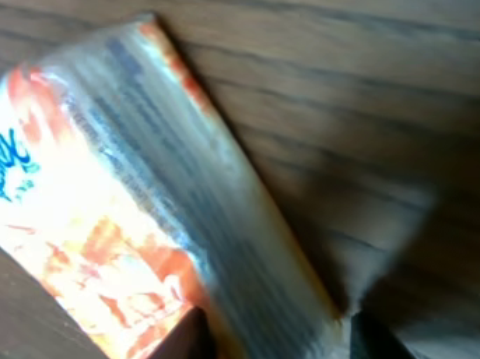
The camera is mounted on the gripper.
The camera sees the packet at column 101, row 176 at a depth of 0.070 metres.
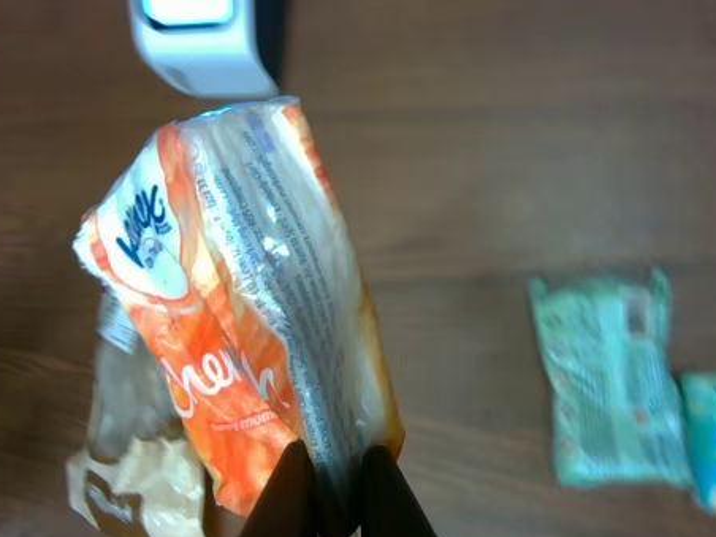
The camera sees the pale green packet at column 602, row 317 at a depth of 0.301 metres.
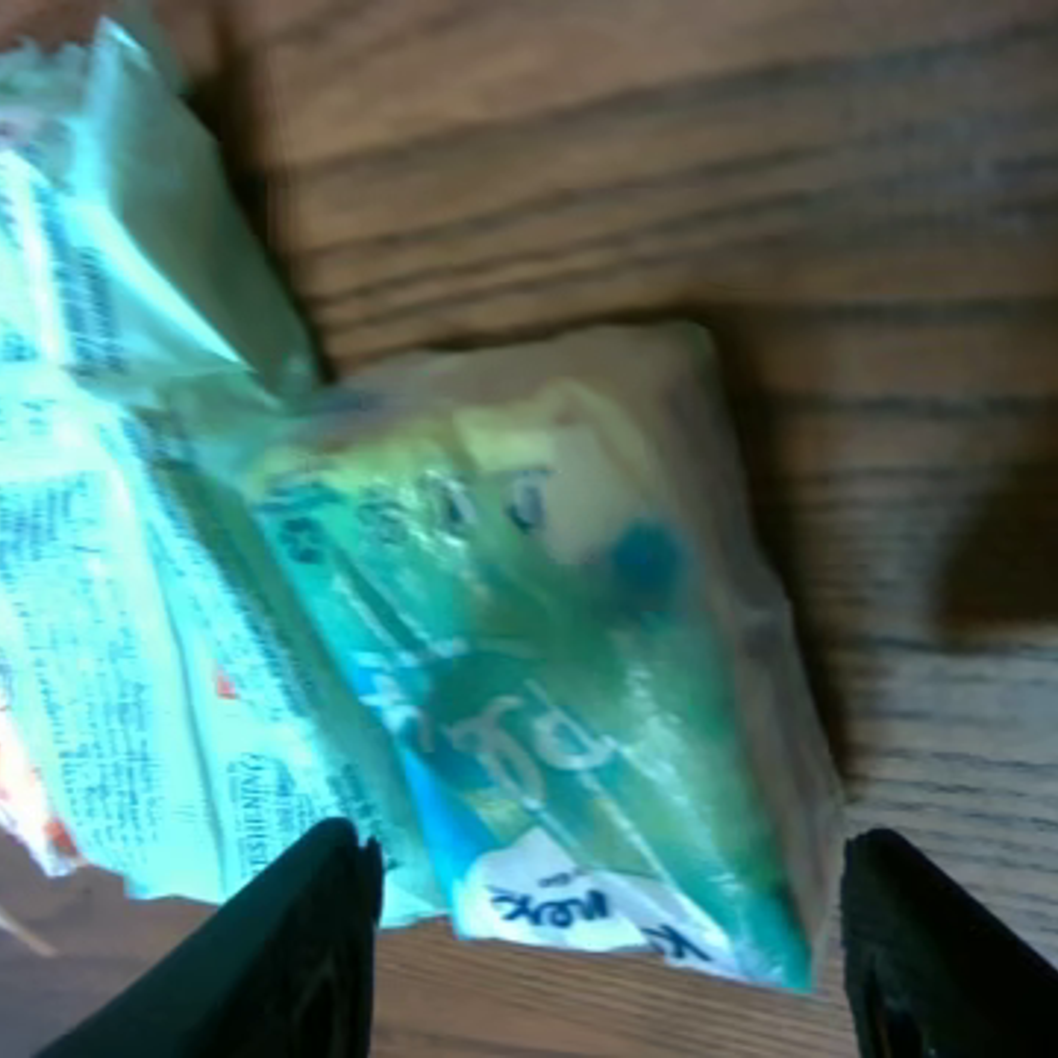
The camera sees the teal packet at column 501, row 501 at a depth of 0.089 metres.
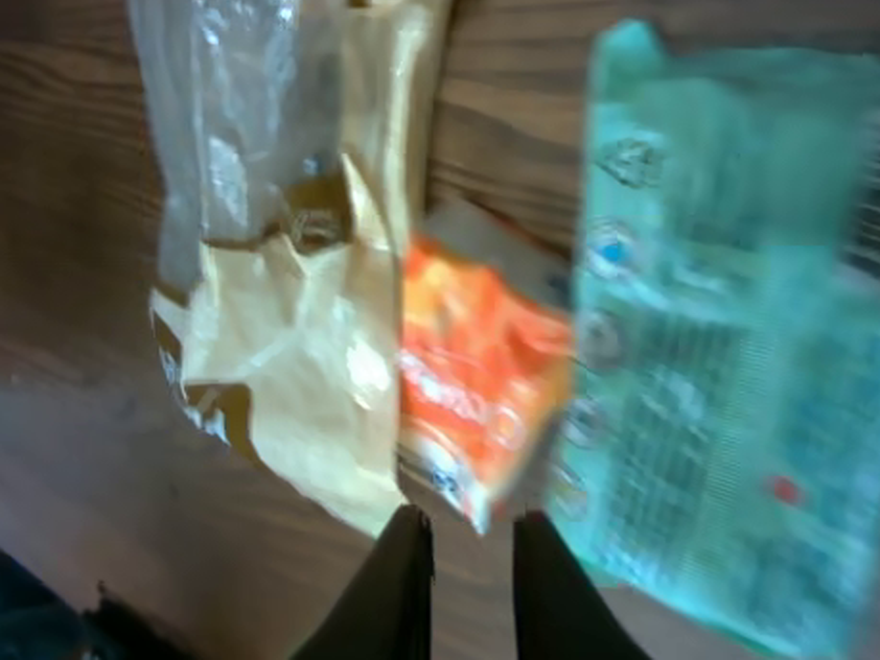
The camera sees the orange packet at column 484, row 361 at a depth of 0.146 metres.
